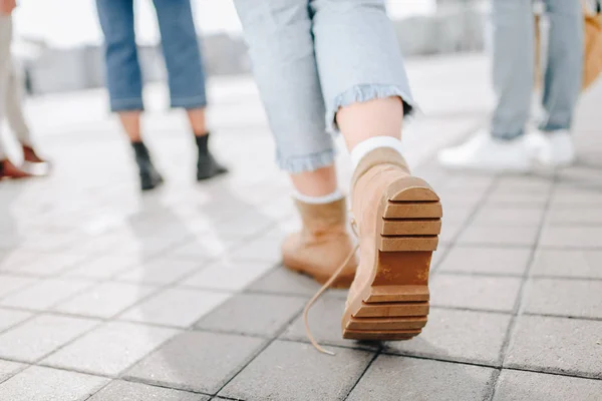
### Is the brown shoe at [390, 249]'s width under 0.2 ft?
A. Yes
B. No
B

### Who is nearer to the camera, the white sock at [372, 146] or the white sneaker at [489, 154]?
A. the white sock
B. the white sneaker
A

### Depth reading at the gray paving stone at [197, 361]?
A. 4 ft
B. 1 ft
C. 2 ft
A

